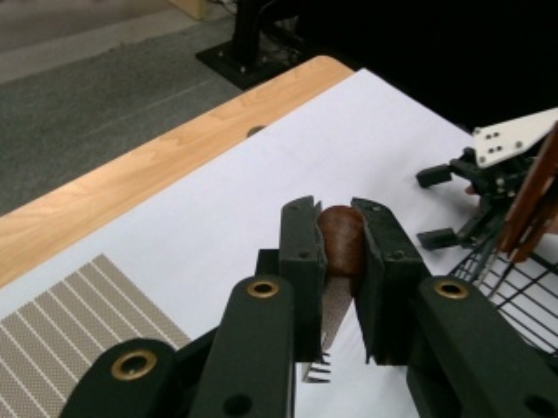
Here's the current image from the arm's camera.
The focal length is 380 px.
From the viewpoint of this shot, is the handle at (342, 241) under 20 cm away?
Yes.
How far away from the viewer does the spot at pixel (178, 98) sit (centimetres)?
152.6 cm.
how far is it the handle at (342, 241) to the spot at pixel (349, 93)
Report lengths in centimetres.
51.8 cm.
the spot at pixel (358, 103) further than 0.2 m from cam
Yes.
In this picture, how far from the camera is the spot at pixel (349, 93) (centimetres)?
56.8 cm.
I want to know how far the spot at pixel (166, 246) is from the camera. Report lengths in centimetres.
36.5 cm.
